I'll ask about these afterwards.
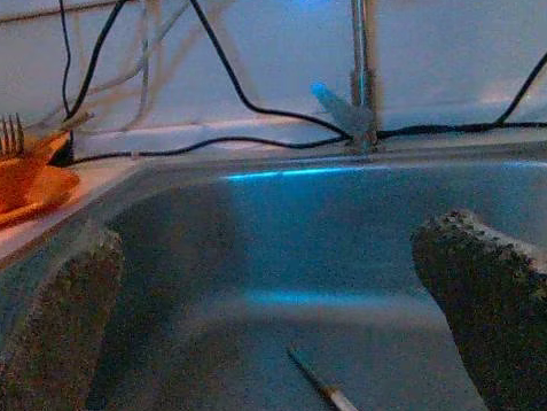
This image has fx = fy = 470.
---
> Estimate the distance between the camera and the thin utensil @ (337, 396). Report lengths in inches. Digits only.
16.1
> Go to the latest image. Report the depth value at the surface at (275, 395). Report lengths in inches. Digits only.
16.5
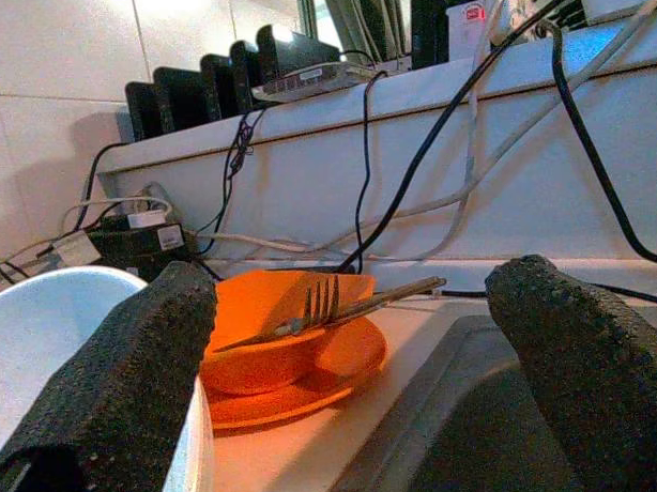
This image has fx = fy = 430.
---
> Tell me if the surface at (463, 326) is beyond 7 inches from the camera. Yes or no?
yes
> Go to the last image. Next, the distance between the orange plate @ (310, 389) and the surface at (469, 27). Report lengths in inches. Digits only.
14.7
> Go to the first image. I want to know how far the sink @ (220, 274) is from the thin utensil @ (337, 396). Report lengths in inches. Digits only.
6.8
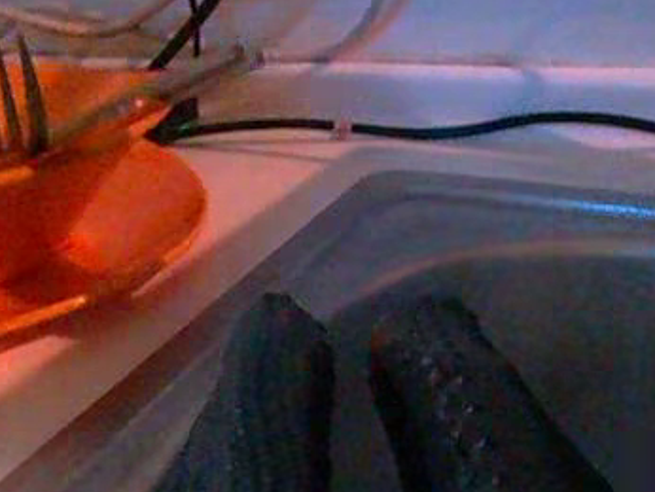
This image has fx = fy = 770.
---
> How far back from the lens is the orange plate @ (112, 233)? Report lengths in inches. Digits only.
11.6
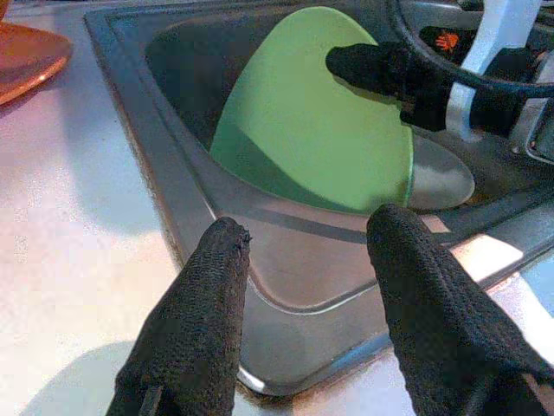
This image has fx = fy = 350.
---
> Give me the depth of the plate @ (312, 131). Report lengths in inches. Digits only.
12.1
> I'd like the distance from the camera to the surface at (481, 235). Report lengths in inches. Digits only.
5.9
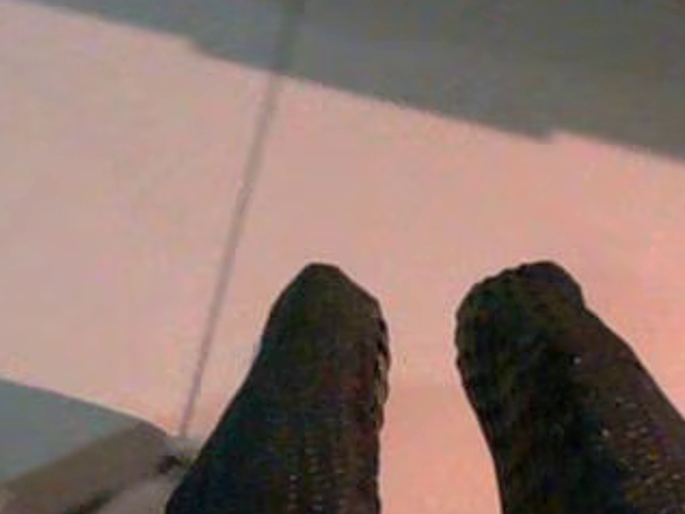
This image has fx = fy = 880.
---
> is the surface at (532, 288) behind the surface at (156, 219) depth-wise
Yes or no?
no
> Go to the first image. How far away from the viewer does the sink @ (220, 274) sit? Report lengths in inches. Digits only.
19.8
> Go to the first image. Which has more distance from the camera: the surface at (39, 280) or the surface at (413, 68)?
surface at (413, 68)
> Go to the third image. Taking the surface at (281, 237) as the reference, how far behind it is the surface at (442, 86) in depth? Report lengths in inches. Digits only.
3.2
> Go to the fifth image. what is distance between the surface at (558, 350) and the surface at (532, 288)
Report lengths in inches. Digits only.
0.6
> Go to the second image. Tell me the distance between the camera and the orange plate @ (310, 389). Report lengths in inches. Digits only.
12.0
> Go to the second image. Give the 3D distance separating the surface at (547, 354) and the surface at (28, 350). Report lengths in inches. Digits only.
7.4
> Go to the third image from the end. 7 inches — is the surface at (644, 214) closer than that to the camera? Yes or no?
no
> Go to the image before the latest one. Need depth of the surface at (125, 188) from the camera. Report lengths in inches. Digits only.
6.7
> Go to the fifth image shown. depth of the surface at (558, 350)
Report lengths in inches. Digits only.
3.1
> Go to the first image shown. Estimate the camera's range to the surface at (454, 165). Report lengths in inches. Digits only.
17.7
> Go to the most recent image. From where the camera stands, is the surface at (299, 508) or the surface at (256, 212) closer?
surface at (299, 508)
